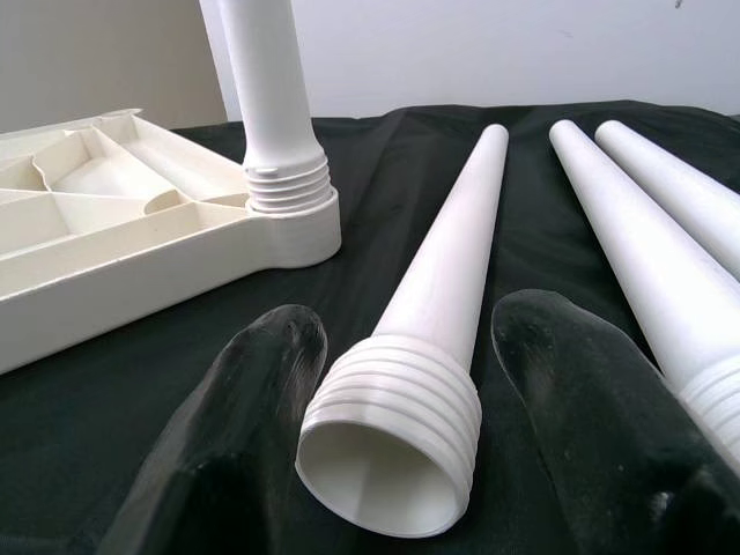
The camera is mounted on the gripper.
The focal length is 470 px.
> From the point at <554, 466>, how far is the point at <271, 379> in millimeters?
50 mm
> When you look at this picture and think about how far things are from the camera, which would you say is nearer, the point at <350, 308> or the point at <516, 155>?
the point at <350, 308>
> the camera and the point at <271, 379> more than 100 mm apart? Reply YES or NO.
NO
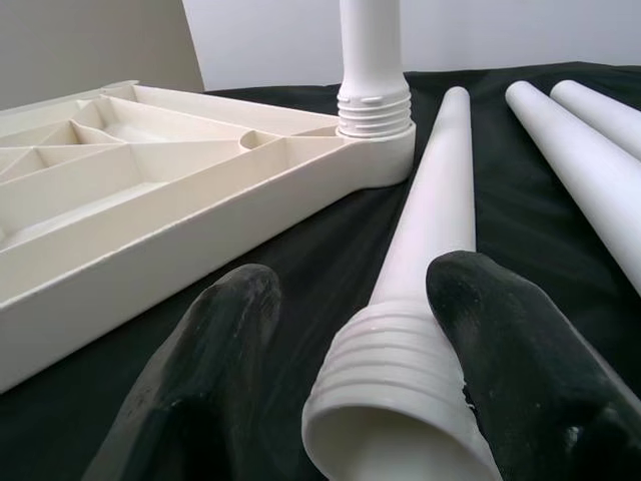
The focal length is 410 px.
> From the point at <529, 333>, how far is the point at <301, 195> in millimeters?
168 mm
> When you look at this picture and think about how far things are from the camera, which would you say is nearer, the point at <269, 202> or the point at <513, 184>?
the point at <269, 202>
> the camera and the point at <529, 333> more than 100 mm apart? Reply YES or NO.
NO
